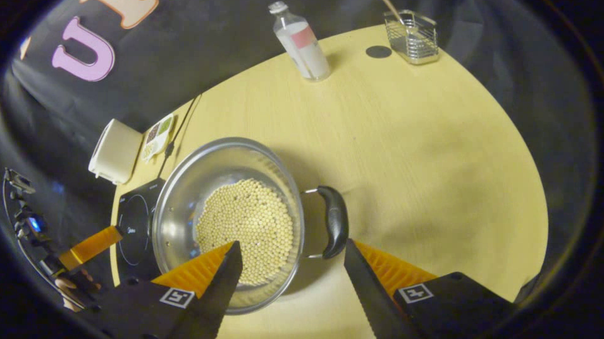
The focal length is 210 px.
| the surface at (x=433, y=233) depth estimate | 0.193 meters |
| lens-to-cooktop located at (x=135, y=226) distance | 0.329 meters |
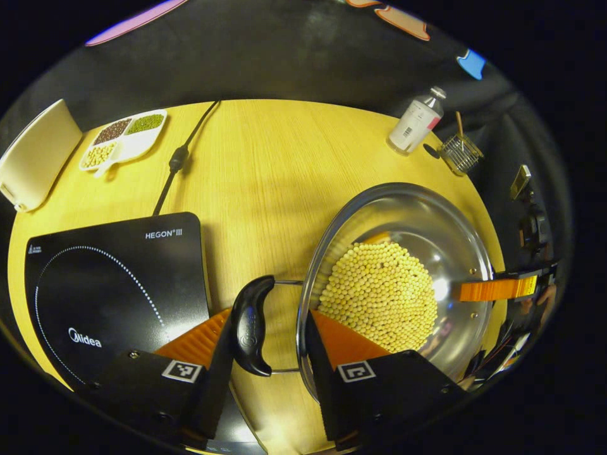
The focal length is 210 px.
| the bottle located at (x=416, y=121) depth estimate | 0.266 meters |
| lens-to-wooden table located at (x=272, y=165) distance | 0.260 meters |
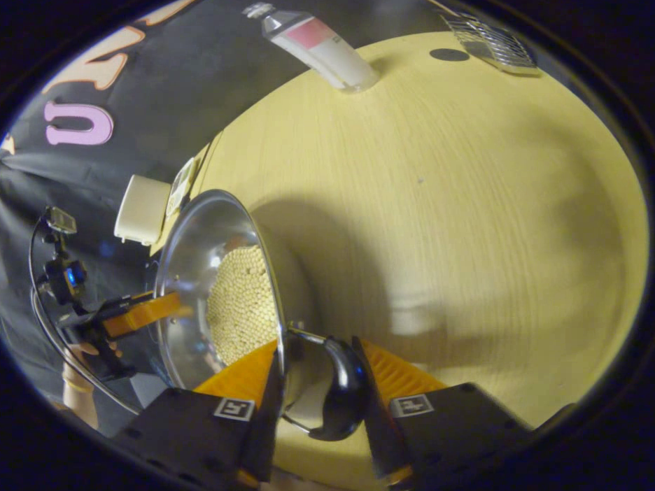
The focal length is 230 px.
| the surface at (x=492, y=204) depth estimate | 0.119 meters |
| lens-to-surface at (x=392, y=128) distance | 0.175 meters |
